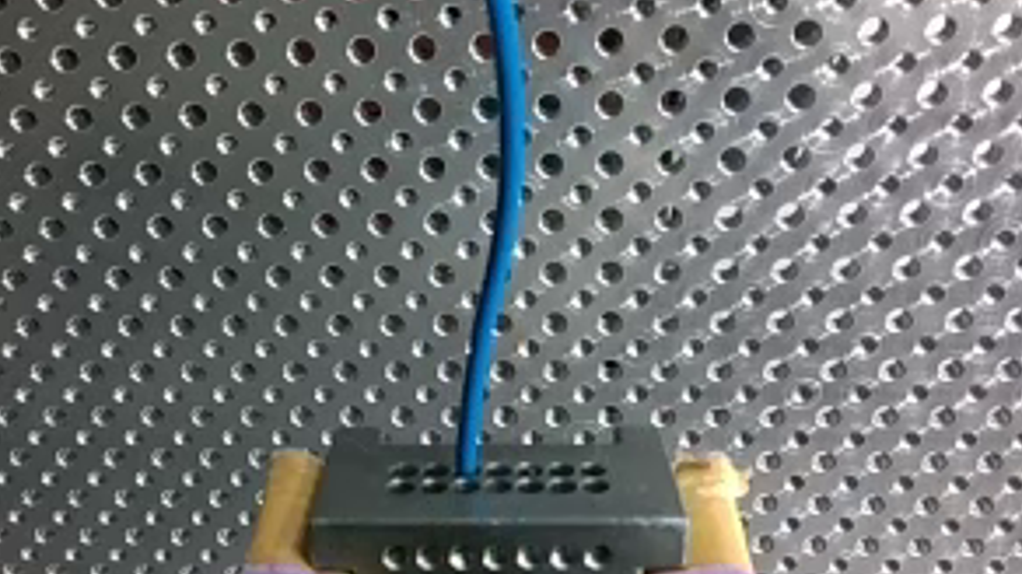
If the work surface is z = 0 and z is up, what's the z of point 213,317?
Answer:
Measured up from the work surface, point 213,317 is at 0.0 cm.
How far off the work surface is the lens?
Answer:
The lens's height over the work surface is 34.1 cm.
